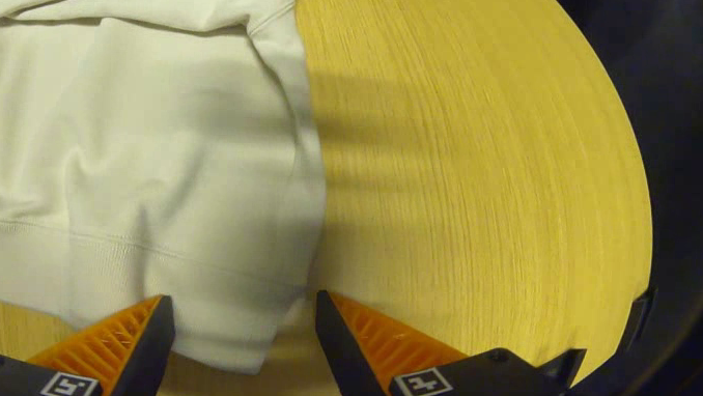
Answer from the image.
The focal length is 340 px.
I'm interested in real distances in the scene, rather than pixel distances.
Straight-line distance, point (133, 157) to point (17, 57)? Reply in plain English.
A string stretched from point (133, 157) to point (17, 57) would measure 13.6 centimetres.
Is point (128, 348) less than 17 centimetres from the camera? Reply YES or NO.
YES
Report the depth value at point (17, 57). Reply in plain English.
The distance from the camera to point (17, 57) is 11.3 centimetres.
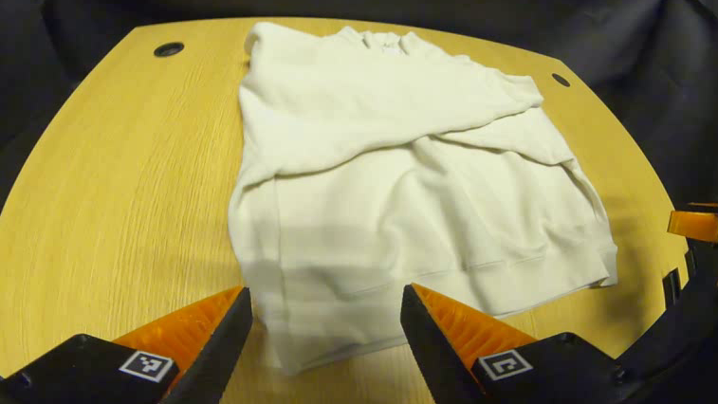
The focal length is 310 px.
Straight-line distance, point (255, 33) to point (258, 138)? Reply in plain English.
A string stretched from point (255, 33) to point (258, 138) would measure 17.2 centimetres.
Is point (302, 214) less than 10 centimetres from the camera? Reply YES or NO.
NO
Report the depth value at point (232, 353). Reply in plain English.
The distance from the camera to point (232, 353) is 10.8 centimetres.
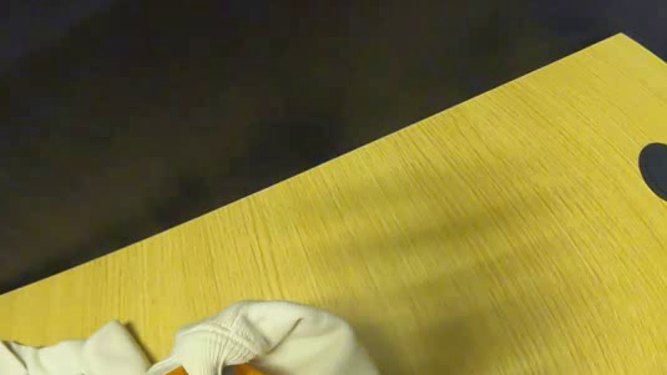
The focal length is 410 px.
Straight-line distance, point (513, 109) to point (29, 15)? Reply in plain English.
A string stretched from point (513, 109) to point (29, 15) would measure 34.4 centimetres.
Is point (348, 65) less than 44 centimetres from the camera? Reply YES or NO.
YES
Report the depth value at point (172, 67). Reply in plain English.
The distance from the camera to point (172, 67) is 20.4 centimetres.
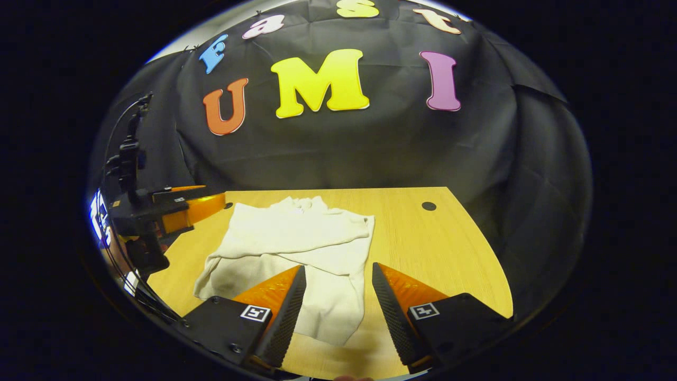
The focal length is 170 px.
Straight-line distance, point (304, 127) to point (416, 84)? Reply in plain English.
A string stretched from point (304, 127) to point (416, 84) would measure 46.5 centimetres.
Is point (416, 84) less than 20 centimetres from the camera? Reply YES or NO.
NO
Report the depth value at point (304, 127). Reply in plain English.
The distance from the camera to point (304, 127) is 59.6 centimetres.
